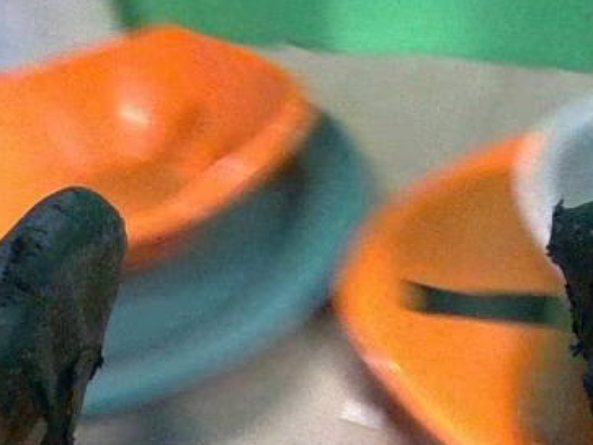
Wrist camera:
The spot at pixel <44, 382> is at a depth of seven centimetres.
Along the camera's viewing axis, the spot at pixel <492, 74> is forty-three centimetres out.
Measured in 3D, the distance from the spot at pixel <286, 442> to the spot at pixel <44, 382> is seventeen centimetres.
The spot at pixel <572, 211> sits ten centimetres from the camera.
